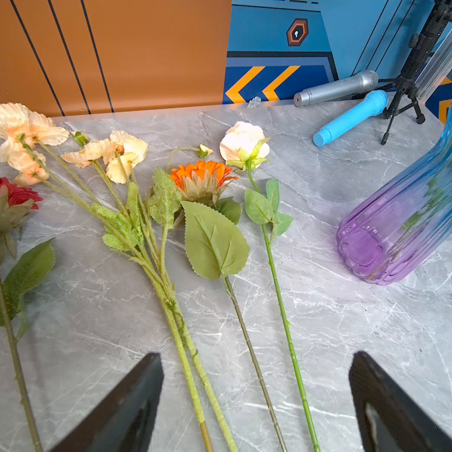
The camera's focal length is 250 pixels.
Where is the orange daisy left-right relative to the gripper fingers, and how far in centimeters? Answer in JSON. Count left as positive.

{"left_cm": 6.7}

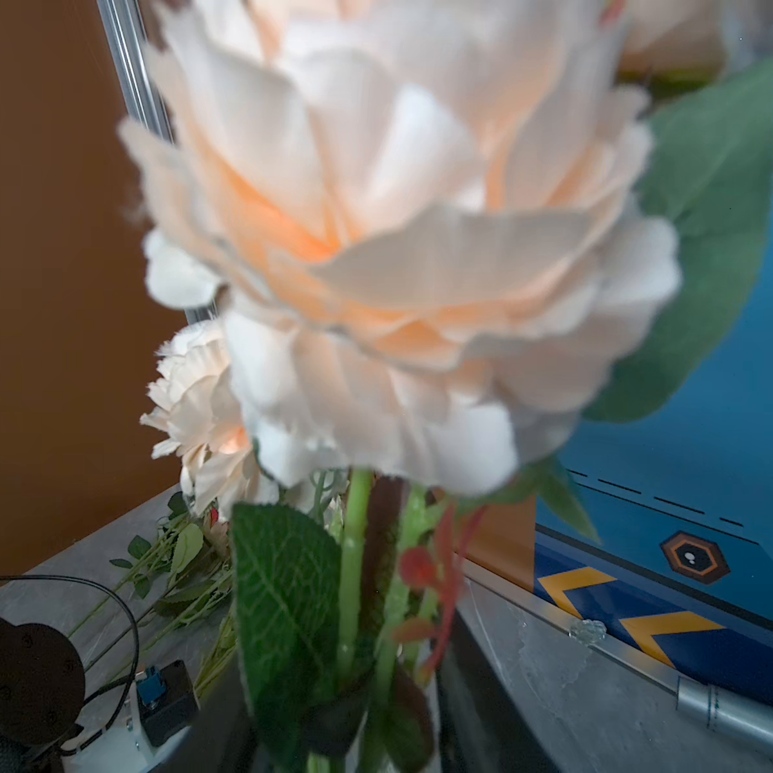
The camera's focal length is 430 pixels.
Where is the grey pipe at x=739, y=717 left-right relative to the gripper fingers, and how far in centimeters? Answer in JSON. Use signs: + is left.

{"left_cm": -30.0}

